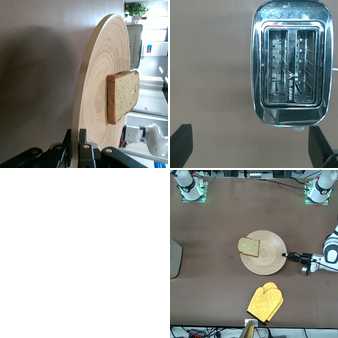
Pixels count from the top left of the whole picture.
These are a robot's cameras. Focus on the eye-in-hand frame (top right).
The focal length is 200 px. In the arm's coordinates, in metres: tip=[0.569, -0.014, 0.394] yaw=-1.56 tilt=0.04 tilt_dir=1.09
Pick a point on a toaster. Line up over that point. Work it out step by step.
Toaster: at (293, 62)
Spot straight below the gripper: (263, 78)
Error right in the picture ≈ 0.057 m
Error up in the picture ≈ 0.030 m
Picture right, in the arm's axes = (cos(yaw), sin(yaw)) = (cos(-1.56), sin(-1.56)) = (0.011, -1.000)
Picture up, in the arm's axes = (-sin(yaw), cos(yaw)) = (1.000, 0.011)
Move = error right × picture right + error up × picture up = 0.057 × (0.011, -1.000) + 0.030 × (1.000, 0.011) = (0.031, -0.057) m
New position = tip + move = (0.569, -0.014) + (0.031, -0.057) = (0.600, -0.071) m
Length of the move = √(0.031² + (-0.057)²) = 0.065 m
Lined up already (within 0.02 m)? 0.065 ≥ 0.02, so no
